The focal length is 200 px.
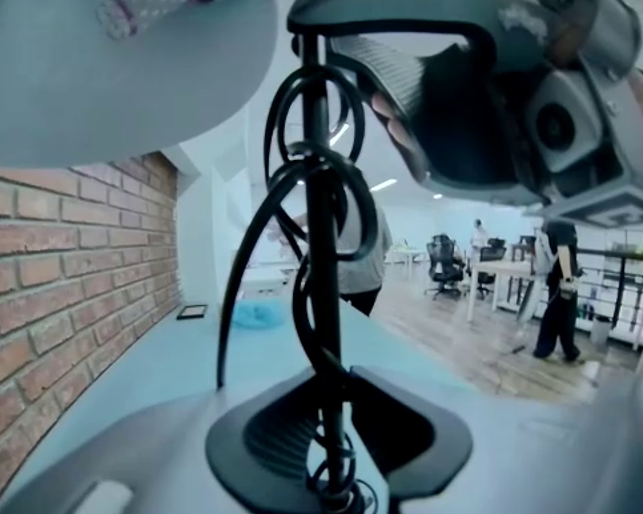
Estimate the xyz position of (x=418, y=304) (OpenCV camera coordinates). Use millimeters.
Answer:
(1510, 721, 2867)

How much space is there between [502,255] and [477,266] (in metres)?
0.997

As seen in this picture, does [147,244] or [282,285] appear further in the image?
[282,285]

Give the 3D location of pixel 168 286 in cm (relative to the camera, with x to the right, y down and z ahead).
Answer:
(-69.7, 12.5, 78.5)

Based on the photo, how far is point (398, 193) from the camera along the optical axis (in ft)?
15.295

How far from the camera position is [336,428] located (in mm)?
89

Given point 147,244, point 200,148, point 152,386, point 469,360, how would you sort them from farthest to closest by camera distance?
point 469,360, point 200,148, point 147,244, point 152,386

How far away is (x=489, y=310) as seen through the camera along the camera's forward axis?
2.317 metres

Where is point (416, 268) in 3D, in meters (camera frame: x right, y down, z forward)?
(2.253, 0.249, 4.508)

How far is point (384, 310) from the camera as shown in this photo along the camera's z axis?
2.718m

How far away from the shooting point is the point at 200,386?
0.338 meters

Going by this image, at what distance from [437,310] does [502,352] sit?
1.185 m

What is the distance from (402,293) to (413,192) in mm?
2704

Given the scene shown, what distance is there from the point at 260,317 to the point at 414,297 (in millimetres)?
3164

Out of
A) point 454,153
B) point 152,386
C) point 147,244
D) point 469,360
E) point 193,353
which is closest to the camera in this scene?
point 454,153

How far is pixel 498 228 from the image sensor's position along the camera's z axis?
351.1cm

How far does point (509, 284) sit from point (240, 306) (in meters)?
3.637

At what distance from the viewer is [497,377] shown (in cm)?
109.9

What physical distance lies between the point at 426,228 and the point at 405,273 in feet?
4.487

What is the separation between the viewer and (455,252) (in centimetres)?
310.9

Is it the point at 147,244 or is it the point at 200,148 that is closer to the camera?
the point at 147,244

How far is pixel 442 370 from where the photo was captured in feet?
1.211

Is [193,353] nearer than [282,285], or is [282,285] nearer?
[193,353]
